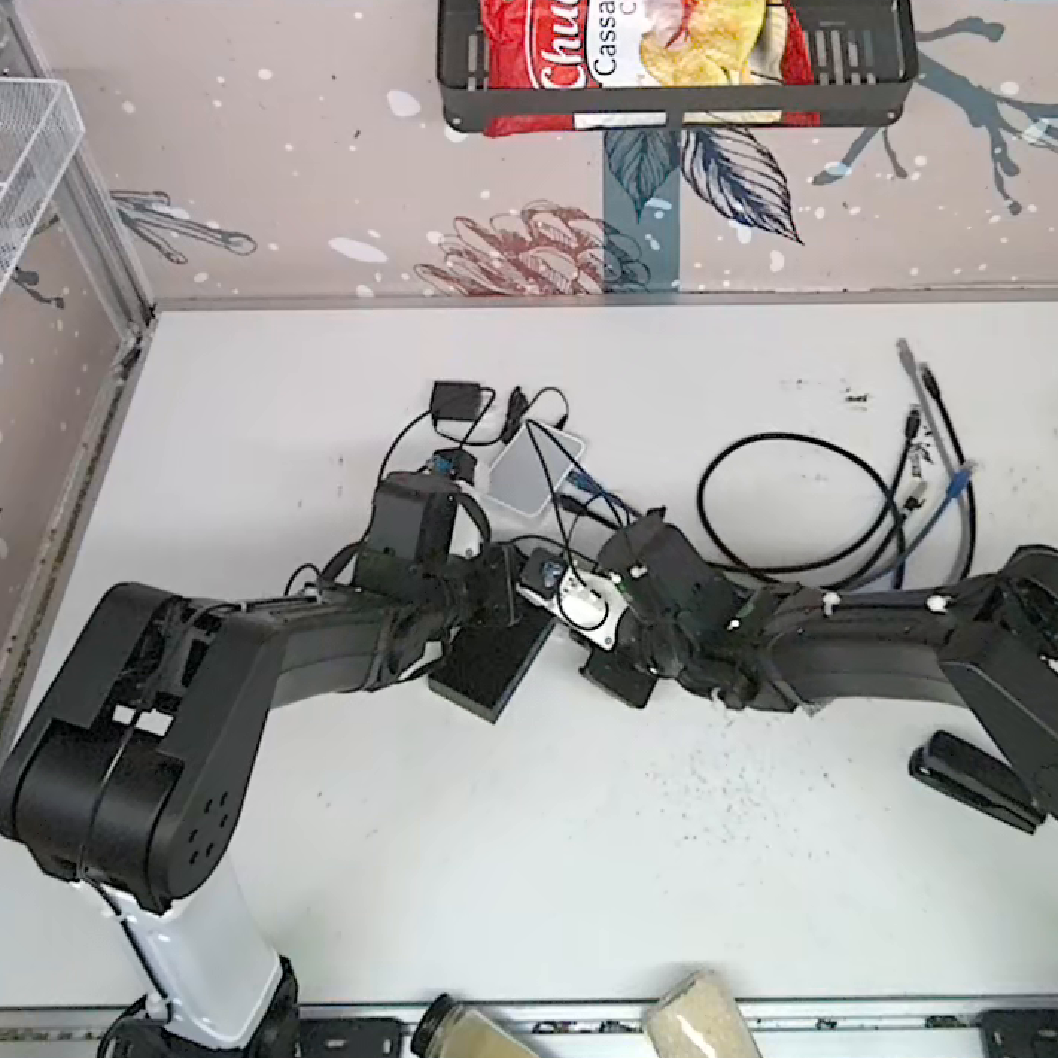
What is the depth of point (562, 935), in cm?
80.8
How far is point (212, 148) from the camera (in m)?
1.136
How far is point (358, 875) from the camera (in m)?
0.859
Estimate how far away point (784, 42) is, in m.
0.913
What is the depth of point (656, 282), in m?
1.281
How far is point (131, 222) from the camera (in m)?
1.208
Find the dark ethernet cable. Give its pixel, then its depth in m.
(929, 371), 1.176 m
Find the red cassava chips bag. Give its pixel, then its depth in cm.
(593, 23), 91.3 cm
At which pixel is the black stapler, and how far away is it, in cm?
(963, 771), 85.6 cm
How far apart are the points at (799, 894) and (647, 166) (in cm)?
72.9
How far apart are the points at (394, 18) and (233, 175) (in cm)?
26.5
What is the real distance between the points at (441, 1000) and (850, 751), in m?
0.370
